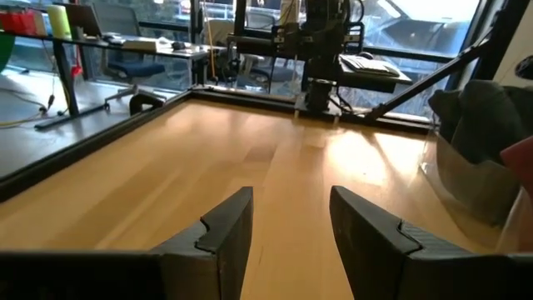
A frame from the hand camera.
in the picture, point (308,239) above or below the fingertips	below
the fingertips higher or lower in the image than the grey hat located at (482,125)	lower
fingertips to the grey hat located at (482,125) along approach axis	269 mm
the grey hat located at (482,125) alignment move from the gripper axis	right: 287 mm and down: 36 mm
